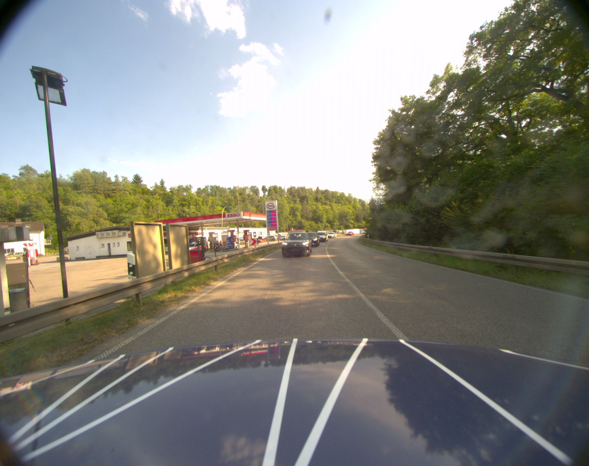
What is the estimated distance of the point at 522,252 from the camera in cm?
786

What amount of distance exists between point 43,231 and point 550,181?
88680mm

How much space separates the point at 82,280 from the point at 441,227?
23.7 meters

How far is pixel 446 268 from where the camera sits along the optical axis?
344 inches

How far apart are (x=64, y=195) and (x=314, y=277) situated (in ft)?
368

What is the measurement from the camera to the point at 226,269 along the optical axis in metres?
10.0

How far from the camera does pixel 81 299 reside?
8122mm

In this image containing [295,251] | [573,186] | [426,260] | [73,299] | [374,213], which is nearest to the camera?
[573,186]

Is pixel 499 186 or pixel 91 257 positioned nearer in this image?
pixel 499 186

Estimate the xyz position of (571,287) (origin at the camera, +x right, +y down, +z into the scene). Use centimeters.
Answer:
(660, 125, 495)

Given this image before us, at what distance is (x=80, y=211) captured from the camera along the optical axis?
6119 centimetres

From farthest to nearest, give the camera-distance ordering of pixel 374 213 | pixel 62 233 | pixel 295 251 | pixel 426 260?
1. pixel 62 233
2. pixel 374 213
3. pixel 295 251
4. pixel 426 260

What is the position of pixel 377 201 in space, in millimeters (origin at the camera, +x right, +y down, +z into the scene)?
(12746, -5248, 32247)

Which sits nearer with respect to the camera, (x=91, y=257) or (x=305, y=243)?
(x=305, y=243)

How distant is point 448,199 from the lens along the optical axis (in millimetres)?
14440

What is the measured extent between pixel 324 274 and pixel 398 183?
71.7 ft

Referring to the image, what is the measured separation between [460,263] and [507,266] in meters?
2.10

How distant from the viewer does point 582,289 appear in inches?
191

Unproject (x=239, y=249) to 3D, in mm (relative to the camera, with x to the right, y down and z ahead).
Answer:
(-8966, 2267, 33243)

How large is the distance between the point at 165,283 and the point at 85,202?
84.3 m

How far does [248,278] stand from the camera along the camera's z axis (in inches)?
314

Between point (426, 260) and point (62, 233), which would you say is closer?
point (426, 260)

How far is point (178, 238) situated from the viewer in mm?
7859
